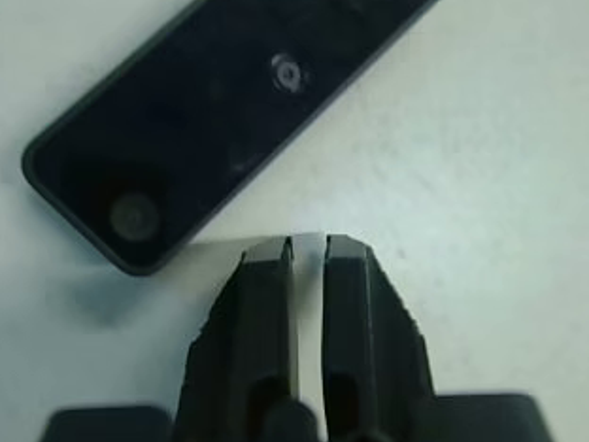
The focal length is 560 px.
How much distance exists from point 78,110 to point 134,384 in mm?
53

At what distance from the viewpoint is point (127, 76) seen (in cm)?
10.3

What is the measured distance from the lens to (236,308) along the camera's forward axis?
0.292 ft

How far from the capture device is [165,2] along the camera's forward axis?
0.363 feet

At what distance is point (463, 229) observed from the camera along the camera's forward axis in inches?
5.09

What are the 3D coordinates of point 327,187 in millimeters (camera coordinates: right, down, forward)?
(7, -7, 120)

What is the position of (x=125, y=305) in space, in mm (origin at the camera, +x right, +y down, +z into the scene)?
(-33, 16, 109)

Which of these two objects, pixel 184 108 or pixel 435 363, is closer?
pixel 184 108

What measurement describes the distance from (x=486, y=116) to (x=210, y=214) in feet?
0.223

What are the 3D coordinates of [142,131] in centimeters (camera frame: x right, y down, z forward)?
(-2.7, -1.6, 10.3)

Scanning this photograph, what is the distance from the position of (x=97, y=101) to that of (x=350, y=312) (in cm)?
5.8

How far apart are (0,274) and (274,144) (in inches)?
2.20

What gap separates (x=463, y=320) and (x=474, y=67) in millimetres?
58

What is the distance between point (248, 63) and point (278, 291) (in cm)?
4.4

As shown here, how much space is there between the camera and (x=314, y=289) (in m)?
0.119

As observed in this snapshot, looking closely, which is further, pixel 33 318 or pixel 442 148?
pixel 442 148

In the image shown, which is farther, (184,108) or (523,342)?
(523,342)

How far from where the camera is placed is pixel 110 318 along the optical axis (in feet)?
0.354

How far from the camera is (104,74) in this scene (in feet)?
0.353

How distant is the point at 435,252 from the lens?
127 millimetres

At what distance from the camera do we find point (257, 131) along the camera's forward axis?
109 millimetres
